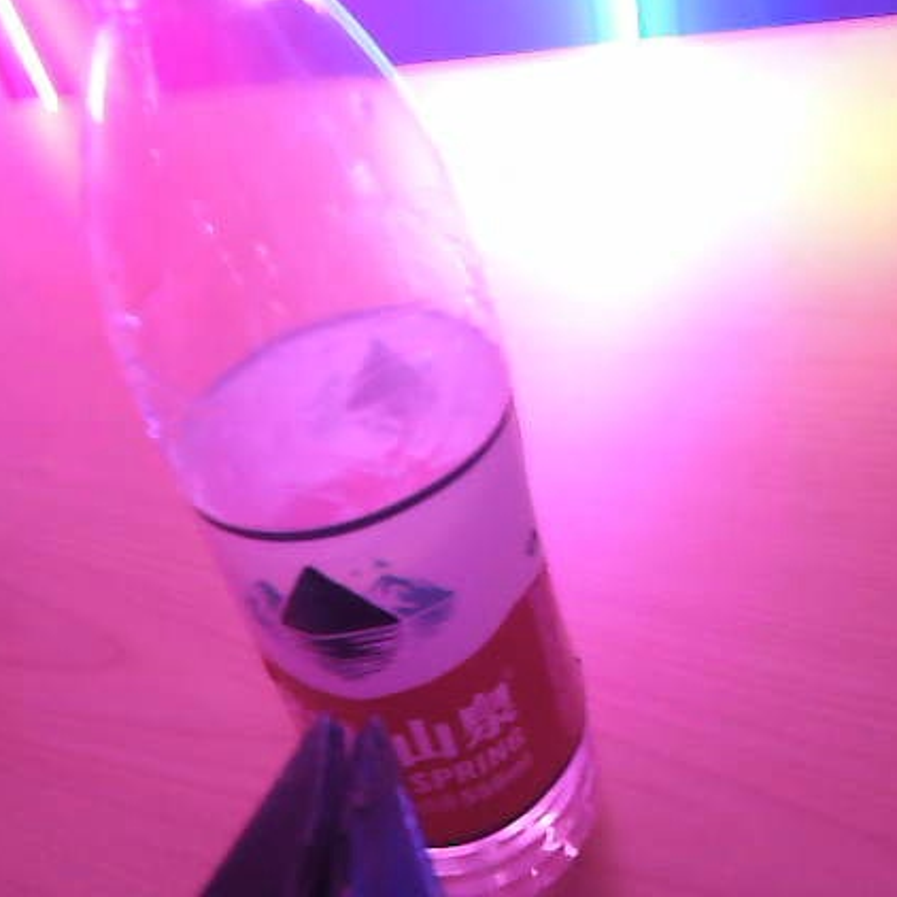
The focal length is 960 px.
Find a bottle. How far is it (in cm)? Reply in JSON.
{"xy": [300, 313], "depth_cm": 14.2}
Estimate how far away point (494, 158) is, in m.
0.594
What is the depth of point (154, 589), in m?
0.339
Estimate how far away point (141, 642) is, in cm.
32.0
